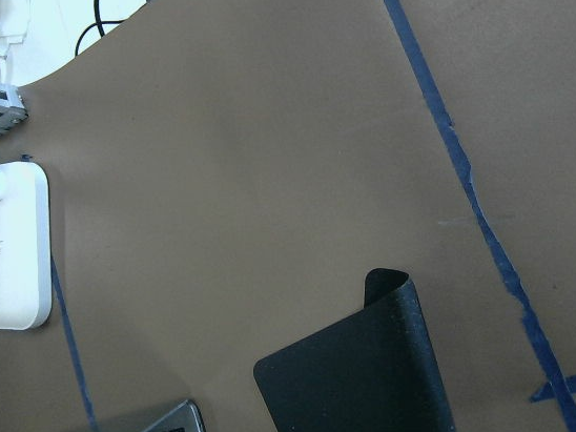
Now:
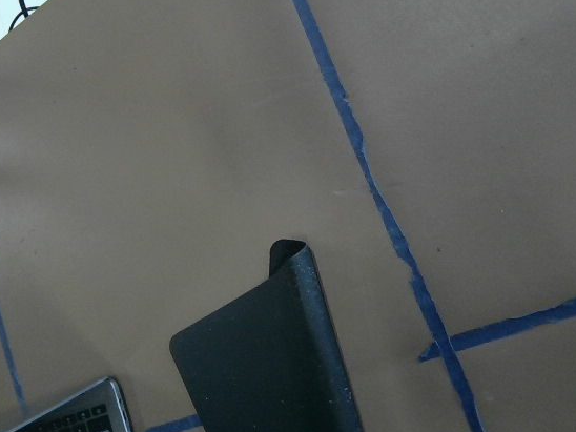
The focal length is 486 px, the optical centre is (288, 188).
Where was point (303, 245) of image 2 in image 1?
[406, 276]
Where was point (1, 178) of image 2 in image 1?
[76, 193]
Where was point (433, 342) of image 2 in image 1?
[547, 382]
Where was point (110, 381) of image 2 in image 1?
[190, 404]
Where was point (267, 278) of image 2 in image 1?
[362, 307]
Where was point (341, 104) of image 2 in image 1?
[446, 132]
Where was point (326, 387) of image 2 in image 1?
[430, 424]
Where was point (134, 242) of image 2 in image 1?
[216, 264]
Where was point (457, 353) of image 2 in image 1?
[574, 395]
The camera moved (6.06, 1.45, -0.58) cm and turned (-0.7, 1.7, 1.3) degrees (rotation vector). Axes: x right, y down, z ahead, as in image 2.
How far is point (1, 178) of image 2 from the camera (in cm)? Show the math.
Match in image 1: (76, 193)
Lens distortion: small
Corrected for the turn = (76, 193) rotated by (0.7, -1.7, -1.3) degrees = (59, 192)
Parallax in x = 59 − 1 = 58 px
Pixels from centre = 59 − 288 = -229 px
Depth = (focal length × move right − pixels from centre × move ahead) / parallax = (486 × 6.06 − (-229) × (-0.58)) / 58 = (2945.16 − 132.82) / 58 = 2812.34 / 58 = 48.5 cm
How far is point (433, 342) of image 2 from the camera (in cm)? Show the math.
Match in image 1: (547, 382)
Lens distortion: small
Corrected for the turn = (547, 382) rotated by (0.7, -1.7, -1.3) degrees = (532, 367)
Parallax in x = 532 − 433 = 99 px
Pixels from centre = 532 − 288 = 244 px
Depth = (focal length × move right − pixels from centre × move ahead) / parallax = (486 × 6.06 − 244 × (-0.58)) / 99 = (2945.16 − (-141.52)) / 99 = 3086.68 / 99 = 31.2 cm
